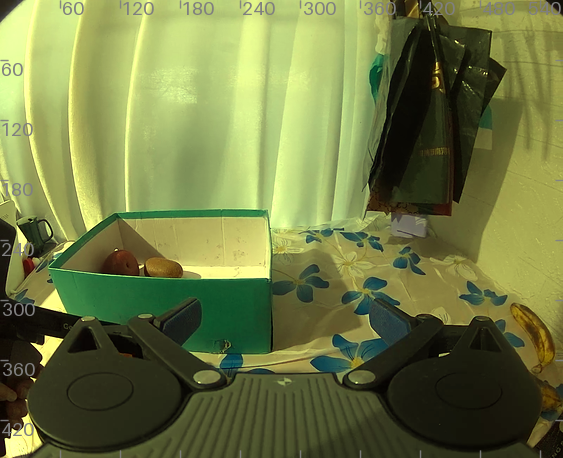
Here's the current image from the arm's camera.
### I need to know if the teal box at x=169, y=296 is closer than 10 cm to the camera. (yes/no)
no

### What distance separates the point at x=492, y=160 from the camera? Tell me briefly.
40.0 cm or so.

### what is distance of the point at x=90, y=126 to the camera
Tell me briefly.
Roughly 40.3 cm from the viewpoint.

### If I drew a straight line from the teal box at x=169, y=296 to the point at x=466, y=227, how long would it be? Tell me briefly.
Roughly 60.1 cm in a straight line.

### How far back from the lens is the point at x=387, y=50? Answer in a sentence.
It's roughly 35.5 cm from the lens.

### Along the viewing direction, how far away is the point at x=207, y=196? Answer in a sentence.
I'd say 56.8 cm.

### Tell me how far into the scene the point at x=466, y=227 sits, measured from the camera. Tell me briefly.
50.2 cm.

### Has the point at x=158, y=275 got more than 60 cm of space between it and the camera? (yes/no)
no

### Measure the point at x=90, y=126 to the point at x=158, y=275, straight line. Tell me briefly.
Straight line: 36.1 cm.

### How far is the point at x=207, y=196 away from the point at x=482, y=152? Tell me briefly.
Just about 62.1 cm.

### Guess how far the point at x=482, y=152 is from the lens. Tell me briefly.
Roughly 42.1 cm from the viewpoint.

